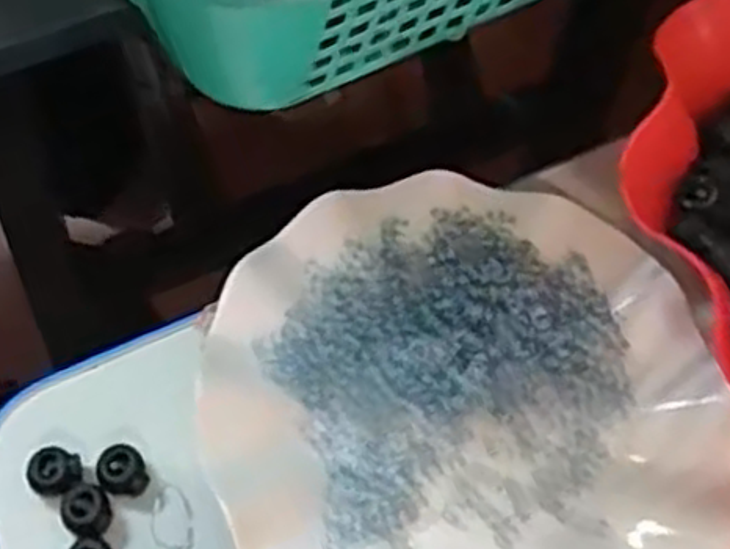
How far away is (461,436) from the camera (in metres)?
0.401

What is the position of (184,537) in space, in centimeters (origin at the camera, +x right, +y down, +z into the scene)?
(-6.6, 9.3, 37.9)

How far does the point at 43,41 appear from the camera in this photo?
366mm

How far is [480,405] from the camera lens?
0.403 m

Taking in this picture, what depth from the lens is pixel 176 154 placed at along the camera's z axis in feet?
2.767

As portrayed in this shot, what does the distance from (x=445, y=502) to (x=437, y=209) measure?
113mm

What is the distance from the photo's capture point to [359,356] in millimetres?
410

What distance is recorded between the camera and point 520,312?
0.407m

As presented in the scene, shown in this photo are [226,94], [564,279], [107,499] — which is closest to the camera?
[226,94]

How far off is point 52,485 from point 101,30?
17.0 centimetres

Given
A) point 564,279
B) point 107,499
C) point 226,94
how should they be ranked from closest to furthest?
point 226,94 → point 107,499 → point 564,279

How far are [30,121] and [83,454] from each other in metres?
0.434

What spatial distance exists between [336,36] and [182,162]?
0.560m

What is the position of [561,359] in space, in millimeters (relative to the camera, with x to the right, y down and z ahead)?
(70, 30, 408)

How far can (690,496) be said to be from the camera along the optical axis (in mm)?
389

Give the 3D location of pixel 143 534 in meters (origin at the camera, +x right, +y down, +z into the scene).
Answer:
(-0.081, 0.093, 0.380)

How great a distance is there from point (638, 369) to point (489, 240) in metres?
0.070

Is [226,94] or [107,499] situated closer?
[226,94]

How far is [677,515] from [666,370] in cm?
5.2

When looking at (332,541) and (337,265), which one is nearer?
(332,541)

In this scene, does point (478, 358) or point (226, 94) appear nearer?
point (226, 94)

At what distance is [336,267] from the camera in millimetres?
422

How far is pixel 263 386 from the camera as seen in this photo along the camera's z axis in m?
0.397
